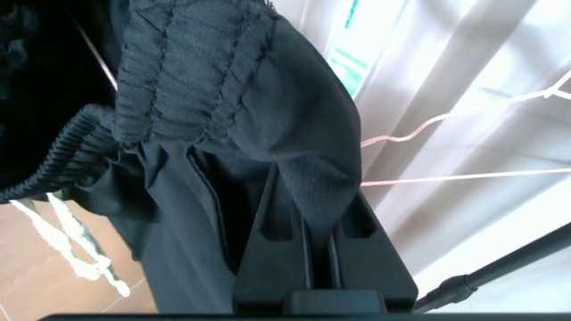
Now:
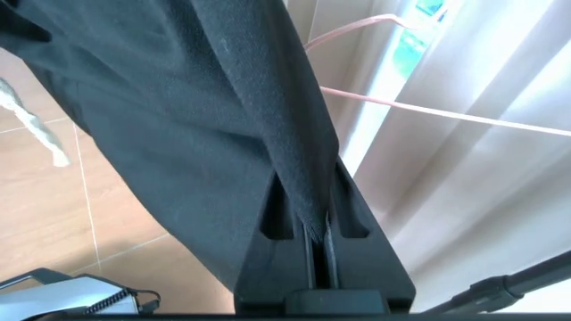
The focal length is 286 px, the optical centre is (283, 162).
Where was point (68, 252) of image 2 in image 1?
out of view
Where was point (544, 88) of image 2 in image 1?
[454, 127]
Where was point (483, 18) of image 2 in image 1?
[400, 71]
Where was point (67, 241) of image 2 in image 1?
out of view
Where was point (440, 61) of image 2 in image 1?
[370, 102]
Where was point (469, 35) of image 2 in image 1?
[391, 82]
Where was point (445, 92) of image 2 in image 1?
[377, 125]
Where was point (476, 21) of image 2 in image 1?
[396, 73]
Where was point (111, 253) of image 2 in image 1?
out of view
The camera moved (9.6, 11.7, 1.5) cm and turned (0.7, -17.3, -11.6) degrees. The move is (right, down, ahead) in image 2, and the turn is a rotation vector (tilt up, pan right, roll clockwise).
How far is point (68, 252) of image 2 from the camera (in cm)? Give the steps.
In image 1: out of view, so can't triangulate
Depth ≈ 107.2 cm
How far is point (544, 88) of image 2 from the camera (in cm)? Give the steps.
In image 1: (454, 127)
Lens distortion: too large to triangulate
Depth ≈ 36.7 cm
